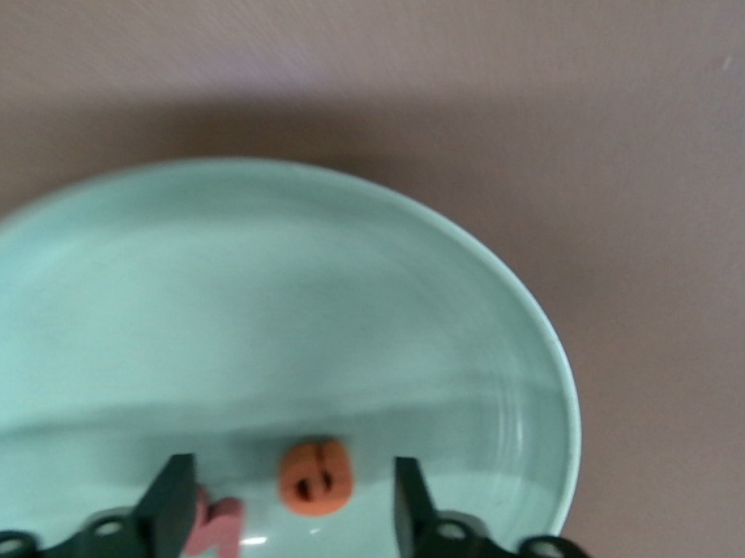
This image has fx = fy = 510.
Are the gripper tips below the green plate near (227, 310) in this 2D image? Yes.
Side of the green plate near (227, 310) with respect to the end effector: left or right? Left.
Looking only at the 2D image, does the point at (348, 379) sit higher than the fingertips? Yes.
